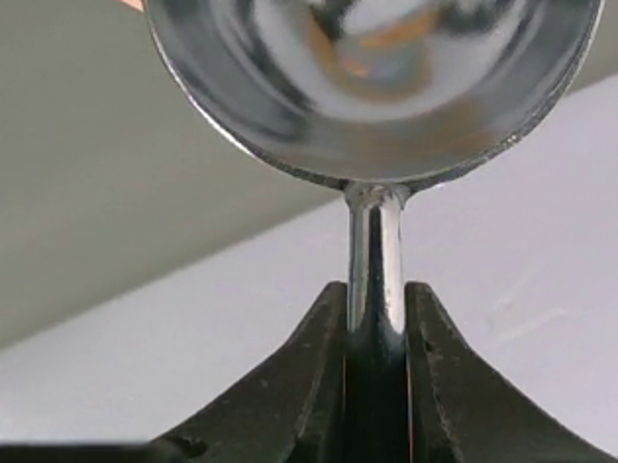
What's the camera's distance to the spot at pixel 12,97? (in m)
0.292 m
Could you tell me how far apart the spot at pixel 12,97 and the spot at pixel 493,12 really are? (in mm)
236 mm
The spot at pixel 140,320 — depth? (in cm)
60.8 cm
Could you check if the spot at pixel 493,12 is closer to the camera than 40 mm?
No
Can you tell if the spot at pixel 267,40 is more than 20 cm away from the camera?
No
